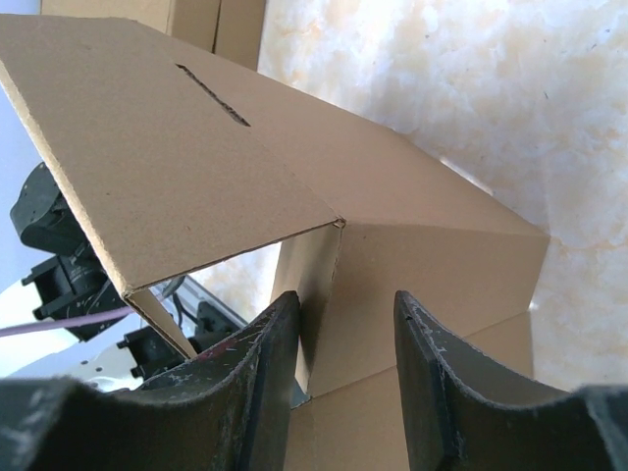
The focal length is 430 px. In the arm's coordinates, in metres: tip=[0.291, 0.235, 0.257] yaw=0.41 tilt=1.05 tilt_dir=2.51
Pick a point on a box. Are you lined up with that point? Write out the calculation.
Box: pixel (209, 166)
Going straight down, the gripper lands at: (347, 296)
Error right in the picture ≈ -0.023 m
Error up in the picture ≈ 0.043 m
Picture right, in the arm's axes = (cos(yaw), sin(yaw)) = (cos(0.41), sin(0.41)) = (0.917, 0.399)
Picture up, in the arm's axes = (-sin(yaw), cos(yaw)) = (-0.399, 0.917)
Move = error right × picture right + error up × picture up = -0.023 × (0.917, 0.399) + 0.043 × (-0.399, 0.917) = (-0.038, 0.030) m
New position = tip + move = (0.291, 0.235) + (-0.038, 0.030) = (0.253, 0.265) m
Distance to move = √((-0.038)² + 0.030²) = 0.048 m
Lined up (within 0.02 m)? 0.048 ≥ 0.02, so no
